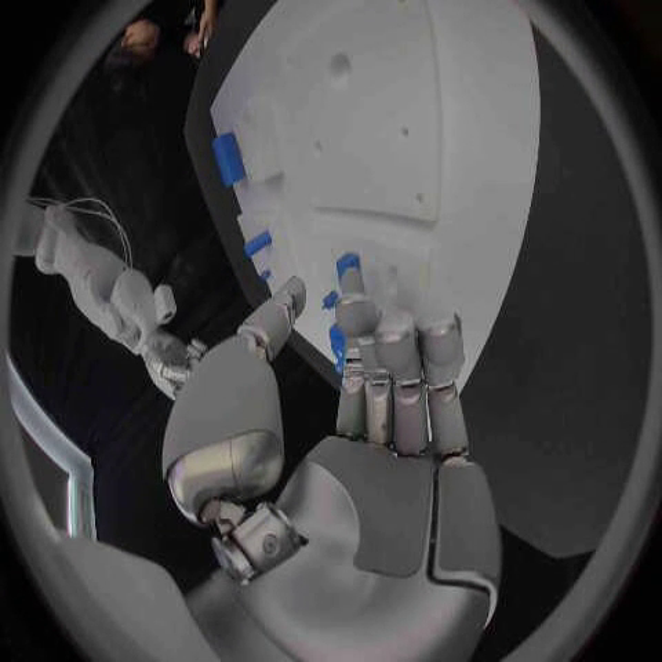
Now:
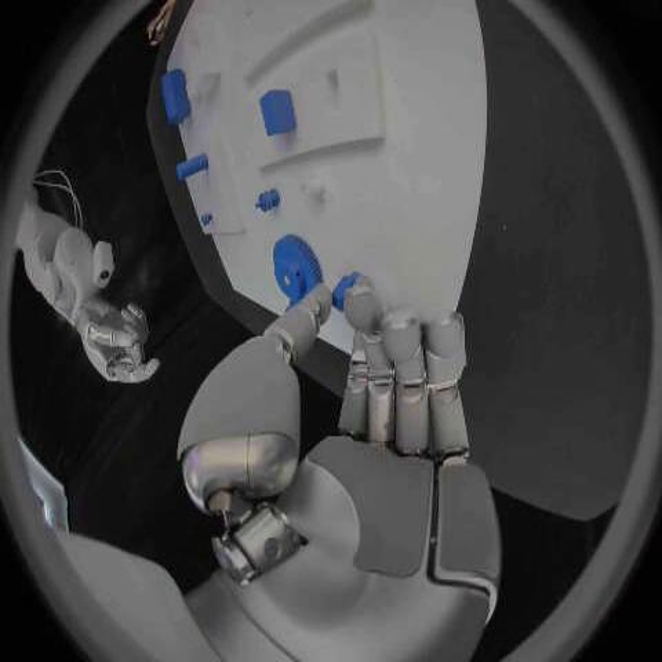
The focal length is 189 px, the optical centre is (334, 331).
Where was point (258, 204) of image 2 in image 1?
[324, 305]
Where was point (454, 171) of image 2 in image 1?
[467, 350]
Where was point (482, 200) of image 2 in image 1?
[482, 363]
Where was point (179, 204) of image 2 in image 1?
[225, 228]
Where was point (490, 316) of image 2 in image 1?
[479, 415]
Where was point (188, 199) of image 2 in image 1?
[236, 231]
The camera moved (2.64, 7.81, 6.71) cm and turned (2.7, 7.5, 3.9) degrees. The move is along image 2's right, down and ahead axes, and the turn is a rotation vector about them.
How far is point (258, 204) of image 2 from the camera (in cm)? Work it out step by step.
Same point in image 1: (324, 305)
Lens distortion: too large to triangulate
Depth by eye: about 14.5 cm
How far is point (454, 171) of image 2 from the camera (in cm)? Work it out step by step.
Same point in image 1: (467, 350)
Lens distortion: too large to triangulate
Depth by eye: about 7.3 cm
